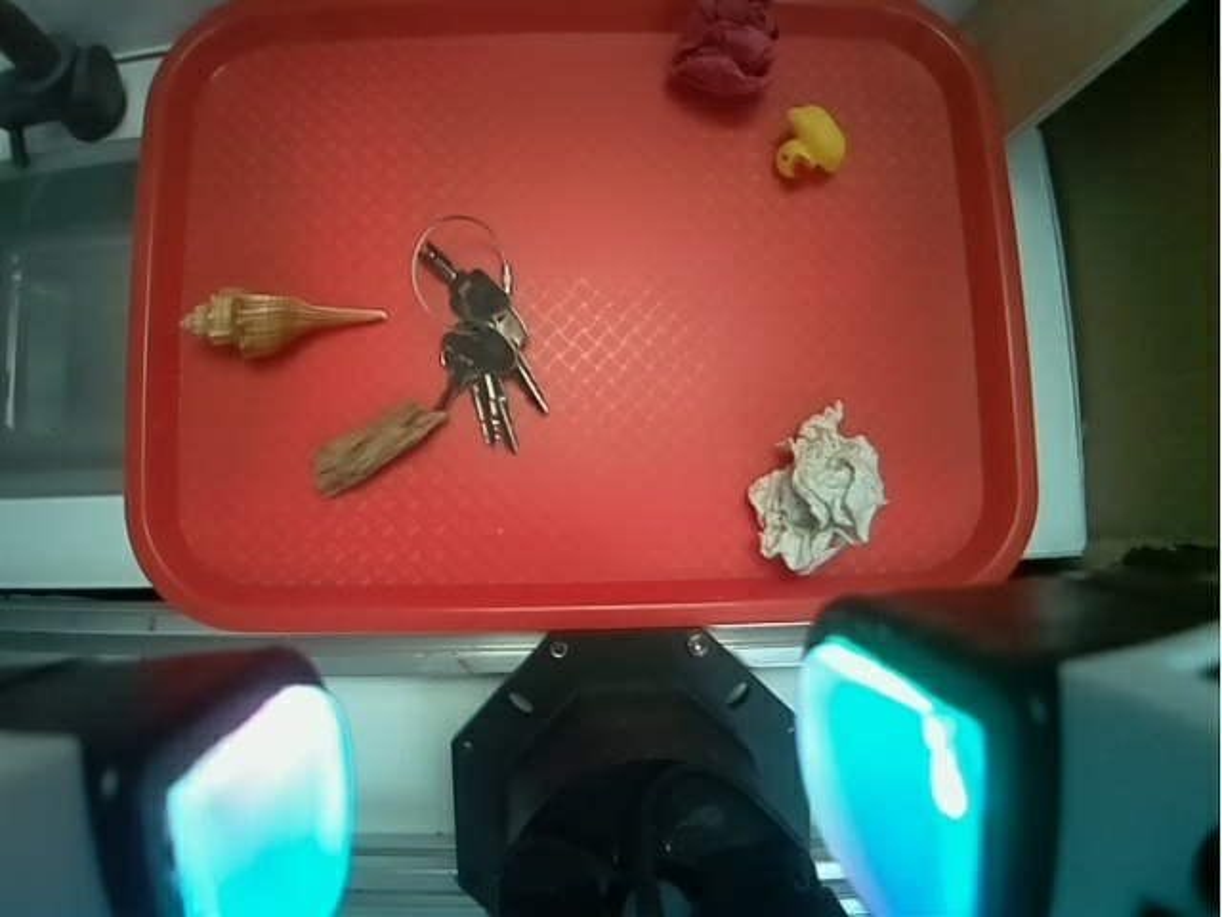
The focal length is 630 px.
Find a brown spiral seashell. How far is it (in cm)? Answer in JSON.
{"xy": [270, 321], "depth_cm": 27.2}
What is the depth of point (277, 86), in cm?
29.3
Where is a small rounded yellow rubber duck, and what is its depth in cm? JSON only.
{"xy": [810, 144], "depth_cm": 27.7}
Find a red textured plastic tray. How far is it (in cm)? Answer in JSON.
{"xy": [631, 553], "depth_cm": 28.5}
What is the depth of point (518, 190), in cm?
29.3
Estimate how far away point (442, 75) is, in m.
0.295
